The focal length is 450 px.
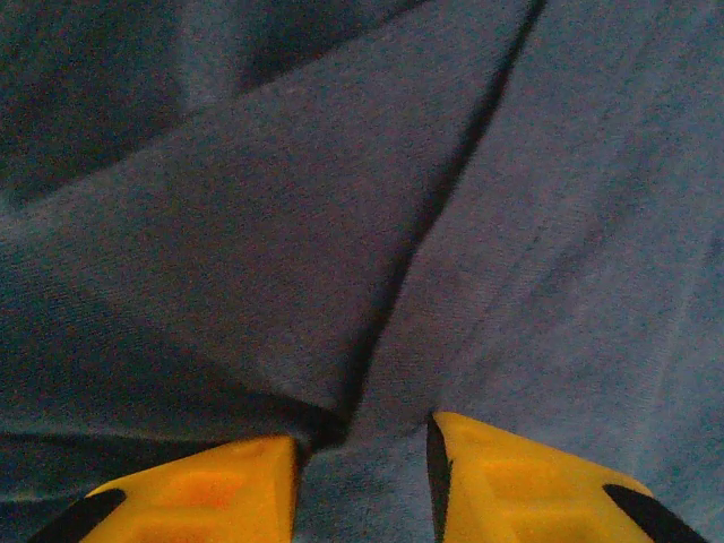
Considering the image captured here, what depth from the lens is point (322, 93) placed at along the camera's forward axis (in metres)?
0.07

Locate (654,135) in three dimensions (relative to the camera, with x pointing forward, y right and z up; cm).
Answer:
(8.8, 6.0, 2.7)

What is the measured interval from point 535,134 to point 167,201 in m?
0.07

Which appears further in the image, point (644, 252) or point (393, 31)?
point (644, 252)

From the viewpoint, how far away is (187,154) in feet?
0.23

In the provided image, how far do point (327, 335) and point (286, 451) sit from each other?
0.02 meters

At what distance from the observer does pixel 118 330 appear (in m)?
0.07

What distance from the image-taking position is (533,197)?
8.3cm

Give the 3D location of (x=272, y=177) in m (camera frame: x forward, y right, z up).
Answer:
(0.072, -0.014, 0.015)

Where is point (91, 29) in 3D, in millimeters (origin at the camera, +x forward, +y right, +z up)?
(62, -37, 34)

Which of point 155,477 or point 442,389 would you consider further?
point 442,389

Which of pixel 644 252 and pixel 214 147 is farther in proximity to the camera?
pixel 644 252

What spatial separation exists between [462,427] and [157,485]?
51 millimetres

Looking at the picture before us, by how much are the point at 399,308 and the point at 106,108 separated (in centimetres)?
5.8

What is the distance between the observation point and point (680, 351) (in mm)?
111

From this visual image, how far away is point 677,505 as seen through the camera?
0.14 meters

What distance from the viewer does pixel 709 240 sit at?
0.10 meters

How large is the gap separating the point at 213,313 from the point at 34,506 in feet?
0.19

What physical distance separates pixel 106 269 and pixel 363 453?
6.0cm

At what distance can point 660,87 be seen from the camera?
8.3 centimetres

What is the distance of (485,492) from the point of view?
6.3cm
